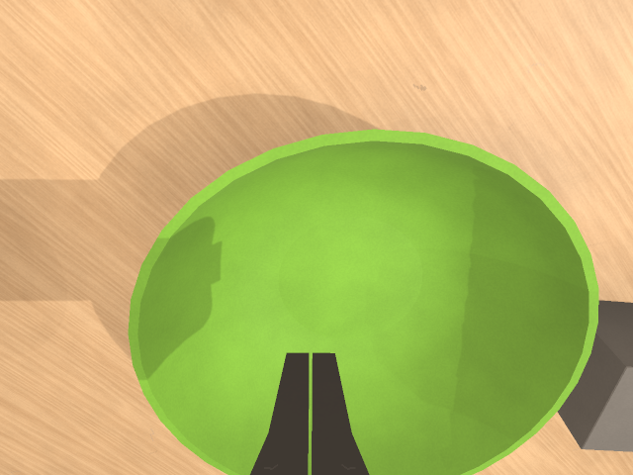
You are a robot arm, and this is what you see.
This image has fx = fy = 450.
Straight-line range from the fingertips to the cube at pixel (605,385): 12.8 centimetres.
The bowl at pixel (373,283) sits 8.3 centimetres from the gripper's fingertips.
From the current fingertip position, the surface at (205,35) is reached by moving 3.5 centimetres left, 7.5 centimetres up and 7.8 centimetres forward.
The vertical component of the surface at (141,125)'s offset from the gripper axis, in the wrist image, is 4.5 centimetres up.
